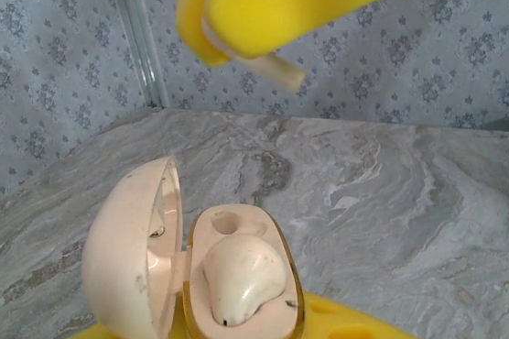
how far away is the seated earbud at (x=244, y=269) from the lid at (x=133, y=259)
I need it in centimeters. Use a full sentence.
The estimated distance from the seated earbud at (x=244, y=269) to the lid at (x=133, y=259) is 1.9 centimeters.
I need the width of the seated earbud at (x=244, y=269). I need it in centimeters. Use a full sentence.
The width across the seated earbud at (x=244, y=269) works out to 1.4 centimeters.
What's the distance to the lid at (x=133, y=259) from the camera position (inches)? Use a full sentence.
Measured from the camera, the lid at (x=133, y=259) is 2.1 inches away.
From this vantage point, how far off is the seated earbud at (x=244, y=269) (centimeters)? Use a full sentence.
The range from the camera to the seated earbud at (x=244, y=269) is 6.1 centimeters.
